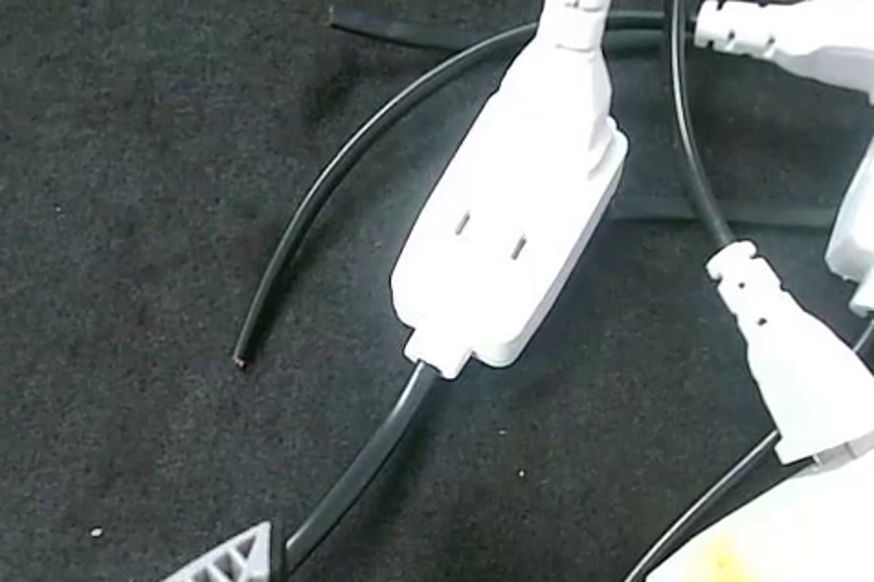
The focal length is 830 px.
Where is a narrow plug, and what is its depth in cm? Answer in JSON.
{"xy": [806, 368], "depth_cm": 14.2}
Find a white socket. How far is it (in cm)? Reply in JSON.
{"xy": [515, 202], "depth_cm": 16.0}
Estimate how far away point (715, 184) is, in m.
0.18
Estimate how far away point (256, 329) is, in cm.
18.6
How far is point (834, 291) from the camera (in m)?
0.17
